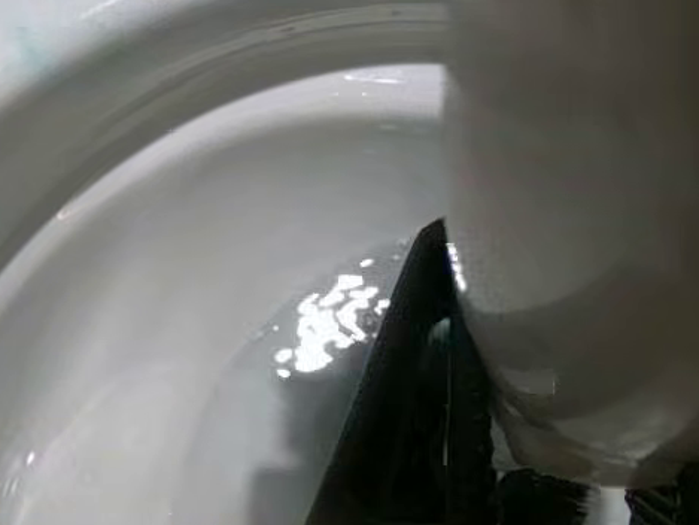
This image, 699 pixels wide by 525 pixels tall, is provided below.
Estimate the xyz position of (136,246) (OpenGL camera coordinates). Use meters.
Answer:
(-0.056, 0.004, -0.264)

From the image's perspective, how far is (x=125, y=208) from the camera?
253 millimetres

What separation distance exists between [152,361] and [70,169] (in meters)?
0.084

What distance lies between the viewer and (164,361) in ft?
0.970

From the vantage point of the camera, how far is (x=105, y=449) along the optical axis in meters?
0.295

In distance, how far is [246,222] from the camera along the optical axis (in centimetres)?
28.1

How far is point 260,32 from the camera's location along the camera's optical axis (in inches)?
8.49

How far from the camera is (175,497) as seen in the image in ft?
1.037

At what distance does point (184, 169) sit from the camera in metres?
0.257

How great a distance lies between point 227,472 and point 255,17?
0.171 m

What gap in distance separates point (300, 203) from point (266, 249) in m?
0.019

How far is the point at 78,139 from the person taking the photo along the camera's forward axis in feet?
0.712

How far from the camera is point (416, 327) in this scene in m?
0.106

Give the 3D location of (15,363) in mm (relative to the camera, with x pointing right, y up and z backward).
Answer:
(-85, -26, -259)

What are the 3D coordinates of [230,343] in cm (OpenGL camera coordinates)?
(-3.7, -2.5, -30.9)
